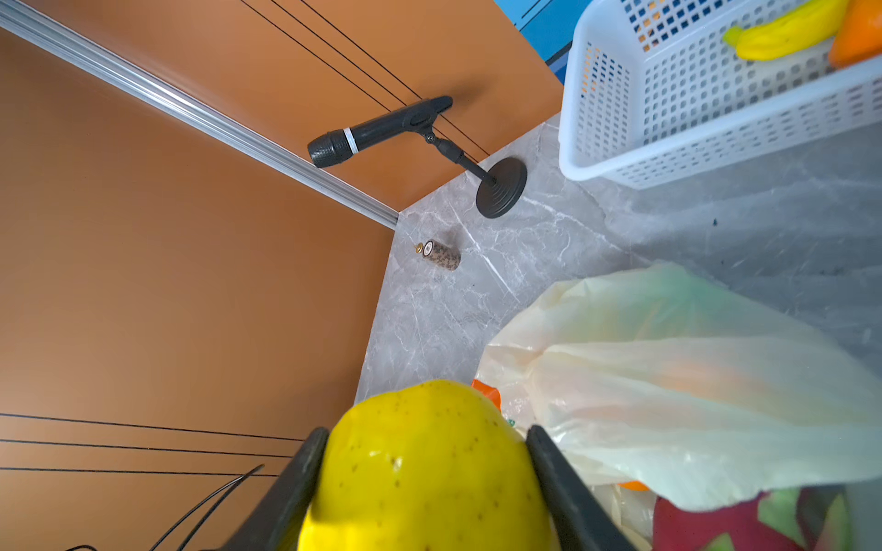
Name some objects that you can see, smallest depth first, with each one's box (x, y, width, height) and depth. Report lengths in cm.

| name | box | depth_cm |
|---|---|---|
| white plastic basket | [559, 0, 323, 189] | 39.8 |
| black microphone | [308, 96, 144, 72] | 46.5 |
| black microphone stand | [419, 118, 108, 101] | 57.4 |

